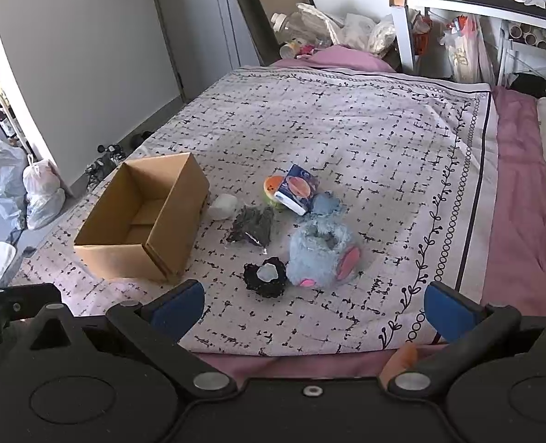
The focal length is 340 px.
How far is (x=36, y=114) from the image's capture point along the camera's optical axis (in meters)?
1.228

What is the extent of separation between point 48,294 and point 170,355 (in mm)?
151

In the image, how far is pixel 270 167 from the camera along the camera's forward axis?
24.13 inches

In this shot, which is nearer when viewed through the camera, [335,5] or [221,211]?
[221,211]

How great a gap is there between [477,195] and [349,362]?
333mm

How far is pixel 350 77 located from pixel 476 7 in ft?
1.258

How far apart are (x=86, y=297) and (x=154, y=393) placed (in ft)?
1.761

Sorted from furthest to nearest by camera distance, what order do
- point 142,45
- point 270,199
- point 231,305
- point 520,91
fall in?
point 142,45 → point 520,91 → point 270,199 → point 231,305

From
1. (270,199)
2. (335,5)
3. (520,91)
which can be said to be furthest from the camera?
(335,5)

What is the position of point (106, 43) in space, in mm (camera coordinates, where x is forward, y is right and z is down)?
(1416, -869, -868)

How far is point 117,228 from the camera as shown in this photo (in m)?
0.556

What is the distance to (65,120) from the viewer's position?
1.373 meters

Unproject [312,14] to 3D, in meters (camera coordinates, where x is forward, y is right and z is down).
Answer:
(0.958, 0.114, -0.668)

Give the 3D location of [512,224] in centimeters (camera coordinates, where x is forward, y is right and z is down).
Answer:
(40.1, 33.6, 1.0)

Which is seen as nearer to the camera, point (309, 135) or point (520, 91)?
point (309, 135)

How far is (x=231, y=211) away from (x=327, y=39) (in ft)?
2.588

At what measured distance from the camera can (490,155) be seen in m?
0.526

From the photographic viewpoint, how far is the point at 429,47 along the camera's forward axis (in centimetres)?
104.3

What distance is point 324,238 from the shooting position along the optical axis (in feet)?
1.336

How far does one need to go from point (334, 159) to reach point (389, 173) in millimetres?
104

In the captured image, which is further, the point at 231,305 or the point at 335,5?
the point at 335,5

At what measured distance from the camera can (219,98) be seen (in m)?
0.873

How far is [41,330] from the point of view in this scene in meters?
0.072
